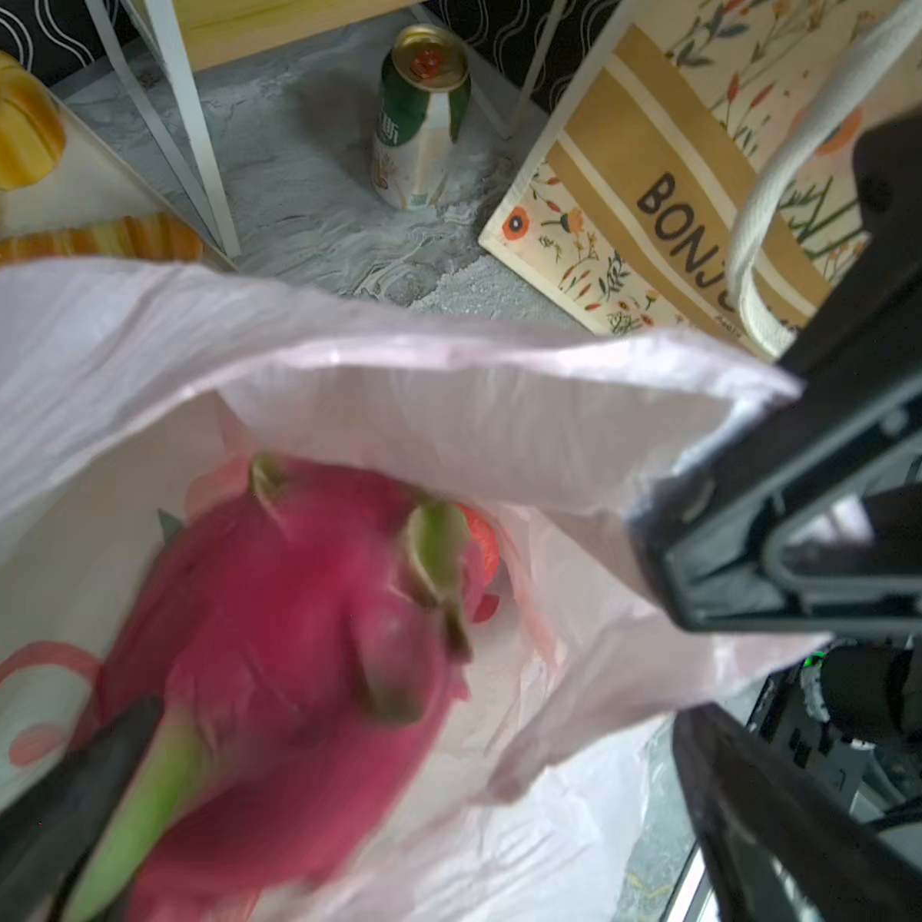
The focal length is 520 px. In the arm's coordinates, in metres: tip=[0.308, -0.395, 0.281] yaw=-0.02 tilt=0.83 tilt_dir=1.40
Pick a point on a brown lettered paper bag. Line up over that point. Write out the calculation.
Brown lettered paper bag: at (655, 198)
Where the gripper would land: (352, 659)
Error right in the picture ~ 0.179 m
Error up in the picture ~ 0.263 m
Picture right, in the arm's axes = (cos(yaw), sin(yaw)) = (cos(-0.02), sin(-0.02)) = (1.000, -0.020)
Picture up, in the arm's axes = (-sin(yaw), cos(yaw)) = (0.020, 1.000)
Move = error right * picture right + error up * picture up = 0.179 * (1.000, -0.020) + 0.263 * (0.020, 1.000) = (0.184, 0.259) m
Target = tip + move = (0.308, -0.395) + (0.184, 0.259) = (0.492, -0.136) m
Length of the move = sqrt(0.184**2 + 0.259**2) = 0.318 m
Lined up already (within 0.02 m)? 0.318 >= 0.02, so no
